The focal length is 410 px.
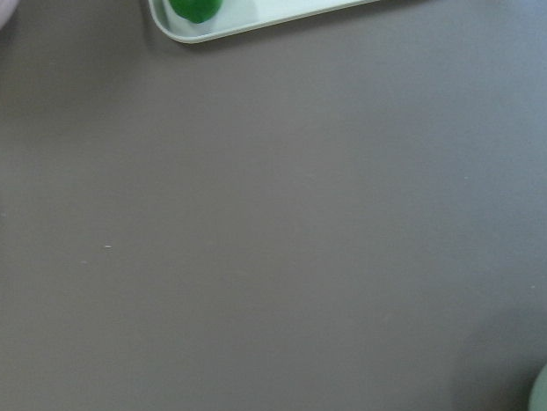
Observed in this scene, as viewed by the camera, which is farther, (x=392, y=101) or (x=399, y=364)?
(x=392, y=101)

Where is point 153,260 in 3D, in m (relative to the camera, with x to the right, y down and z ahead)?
(-0.099, 0.045, 0.339)

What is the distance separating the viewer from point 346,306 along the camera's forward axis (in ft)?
1.12

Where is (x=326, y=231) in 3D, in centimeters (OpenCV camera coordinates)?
(4.6, 2.3, 35.0)

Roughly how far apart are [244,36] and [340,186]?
16.2 cm

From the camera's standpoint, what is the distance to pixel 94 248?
33.7cm

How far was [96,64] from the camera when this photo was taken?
0.36m

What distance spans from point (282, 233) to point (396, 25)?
0.734ft

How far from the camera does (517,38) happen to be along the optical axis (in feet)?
1.28

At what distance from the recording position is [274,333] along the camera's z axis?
13.15 inches

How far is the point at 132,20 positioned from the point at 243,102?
12.6 cm

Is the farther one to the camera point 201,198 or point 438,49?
point 438,49

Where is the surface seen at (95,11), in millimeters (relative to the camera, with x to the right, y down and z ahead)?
(-162, -176, 371)

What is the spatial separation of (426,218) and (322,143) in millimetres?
113

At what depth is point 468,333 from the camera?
13.55 inches

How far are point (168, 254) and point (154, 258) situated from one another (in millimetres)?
12

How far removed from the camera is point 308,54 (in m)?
0.38

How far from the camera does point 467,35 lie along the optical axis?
387 mm

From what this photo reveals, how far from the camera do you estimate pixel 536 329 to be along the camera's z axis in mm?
348

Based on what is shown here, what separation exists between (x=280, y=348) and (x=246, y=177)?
0.478ft

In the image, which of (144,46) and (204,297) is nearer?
(204,297)
